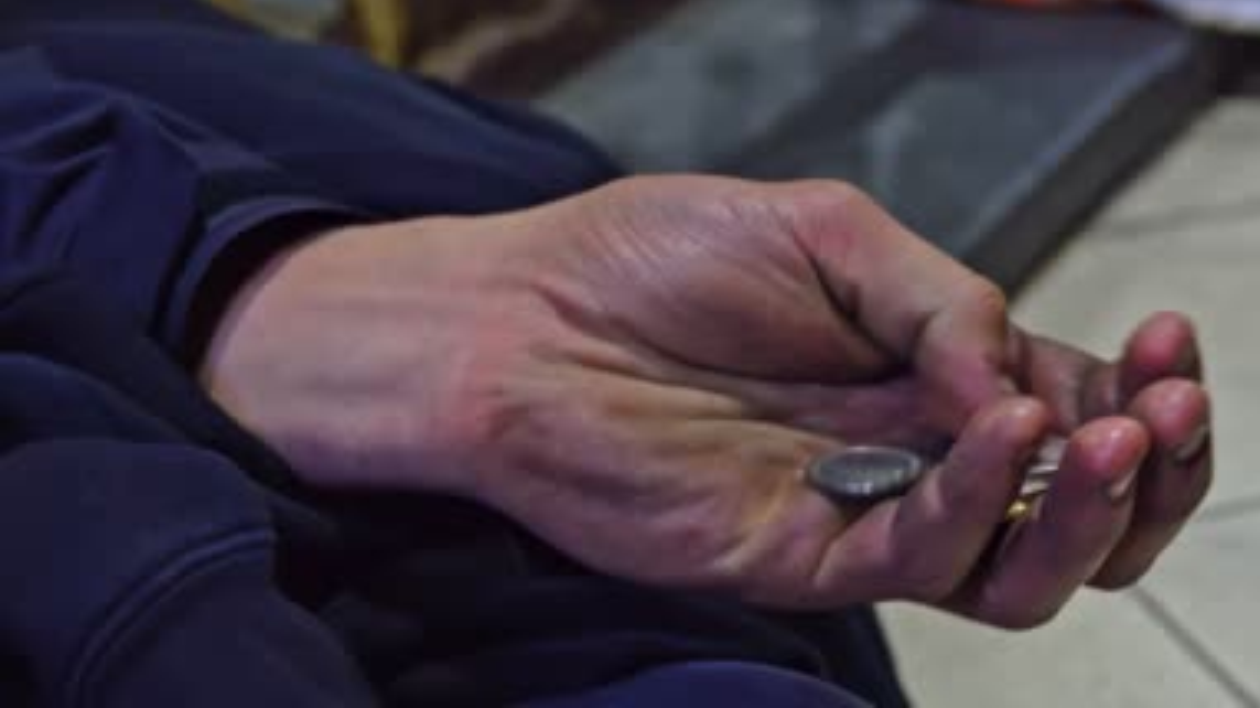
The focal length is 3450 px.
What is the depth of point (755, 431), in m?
0.68
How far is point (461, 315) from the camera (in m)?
0.67
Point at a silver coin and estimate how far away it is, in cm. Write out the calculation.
Pixel: (864, 474)
Opposite edges: (808, 478), (927, 464)
Apparent size = sqrt((927 - 808)**2 + (478 - 464)**2) = 120 px
Real size ~ 2.3 cm
Depth = focal length * real size / apparent size = 3450 * 2.3 / 120 = 66.1 cm
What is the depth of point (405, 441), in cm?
66.1
